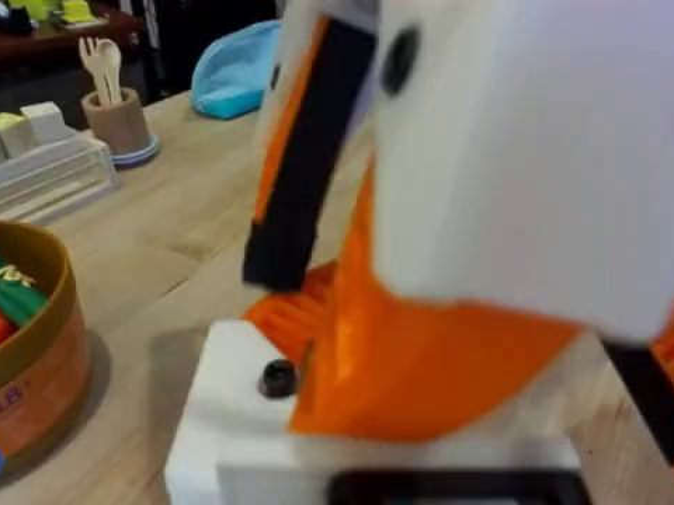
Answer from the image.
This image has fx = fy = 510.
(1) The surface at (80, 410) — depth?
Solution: ~32.2 cm.
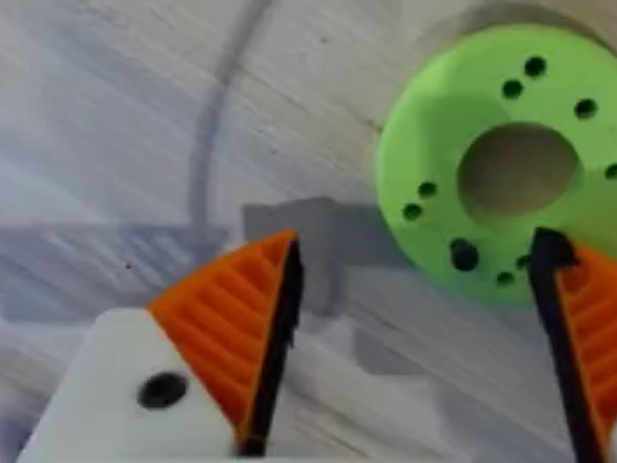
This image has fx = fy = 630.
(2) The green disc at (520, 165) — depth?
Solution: ~19.8 cm.
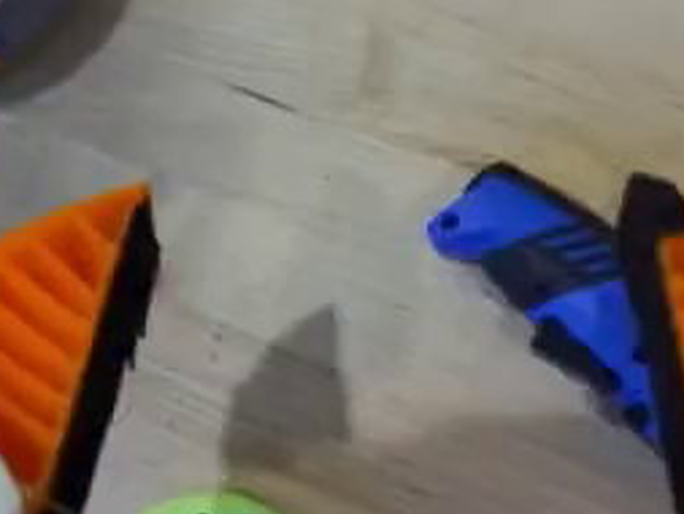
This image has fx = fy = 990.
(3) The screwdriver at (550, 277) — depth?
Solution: ~34.1 cm.
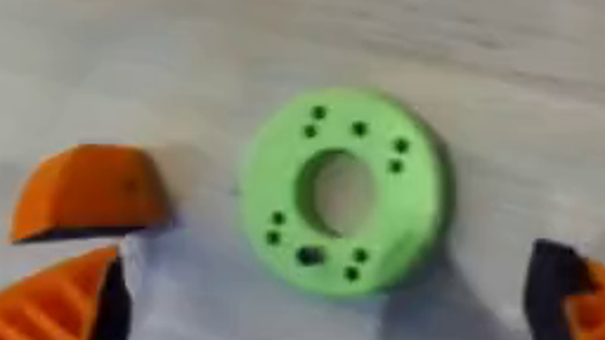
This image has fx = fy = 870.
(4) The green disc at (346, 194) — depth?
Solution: ~37.4 cm.
